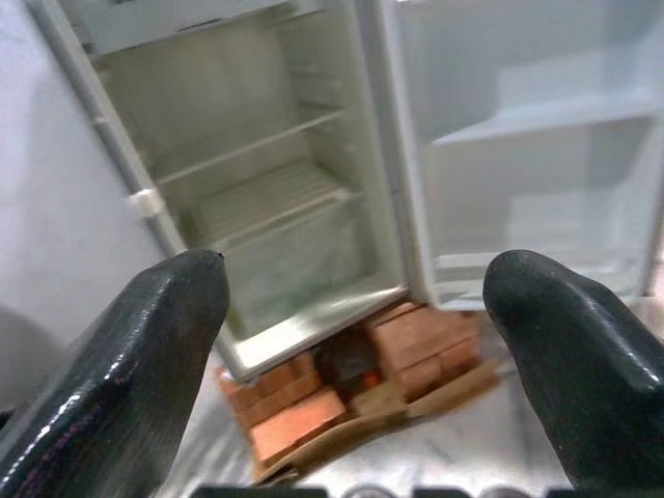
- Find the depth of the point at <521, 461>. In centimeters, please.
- about 80.9 centimeters
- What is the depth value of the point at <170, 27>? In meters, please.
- about 0.605 meters
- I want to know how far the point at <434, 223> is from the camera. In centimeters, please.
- about 71.1 centimeters
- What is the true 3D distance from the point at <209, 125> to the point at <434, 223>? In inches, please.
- about 20.5 inches
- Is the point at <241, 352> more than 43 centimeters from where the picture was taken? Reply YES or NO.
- YES
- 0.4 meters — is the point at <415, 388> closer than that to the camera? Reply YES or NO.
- NO
